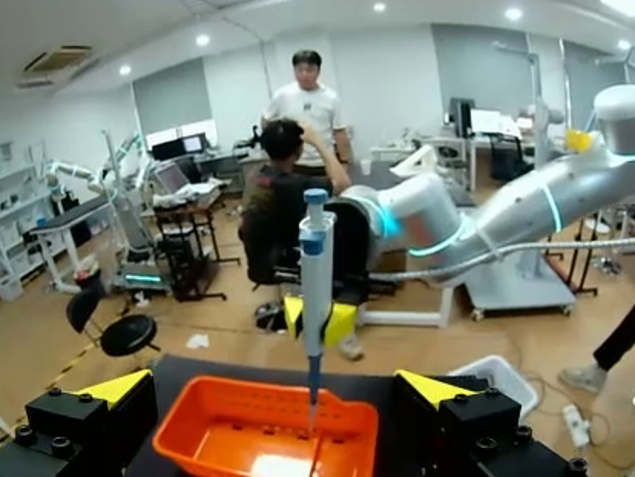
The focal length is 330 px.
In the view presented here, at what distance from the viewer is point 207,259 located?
9.391ft

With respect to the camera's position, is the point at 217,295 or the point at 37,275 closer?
the point at 217,295

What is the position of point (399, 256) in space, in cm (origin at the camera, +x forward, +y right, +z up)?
(214.5, 55.4, -11.9)

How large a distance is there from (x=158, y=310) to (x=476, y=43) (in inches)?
216.19

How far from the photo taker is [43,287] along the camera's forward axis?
2684mm

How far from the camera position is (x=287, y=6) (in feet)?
10.042

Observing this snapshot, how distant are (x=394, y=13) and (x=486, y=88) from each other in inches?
72.80

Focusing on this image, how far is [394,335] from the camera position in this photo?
178.0 cm

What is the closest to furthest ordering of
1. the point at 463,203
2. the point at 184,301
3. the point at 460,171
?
the point at 463,203 → the point at 184,301 → the point at 460,171

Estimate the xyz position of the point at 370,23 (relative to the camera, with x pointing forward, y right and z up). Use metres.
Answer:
(4.092, 0.907, 3.213)

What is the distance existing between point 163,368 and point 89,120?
17.931 feet

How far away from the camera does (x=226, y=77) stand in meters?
4.775

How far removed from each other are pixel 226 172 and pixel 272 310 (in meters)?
3.504

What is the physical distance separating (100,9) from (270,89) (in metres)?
3.146

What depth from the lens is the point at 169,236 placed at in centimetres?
257.0

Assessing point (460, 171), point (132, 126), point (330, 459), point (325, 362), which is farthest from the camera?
point (132, 126)

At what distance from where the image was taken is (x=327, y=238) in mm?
251

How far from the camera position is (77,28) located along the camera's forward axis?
1978 mm

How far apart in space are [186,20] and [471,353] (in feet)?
13.406

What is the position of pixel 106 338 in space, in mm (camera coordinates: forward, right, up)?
(1327, -1043, -498)

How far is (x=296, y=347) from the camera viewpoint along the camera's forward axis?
69.69 inches

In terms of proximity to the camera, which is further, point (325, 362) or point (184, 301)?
point (184, 301)

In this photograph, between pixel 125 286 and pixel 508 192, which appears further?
pixel 125 286
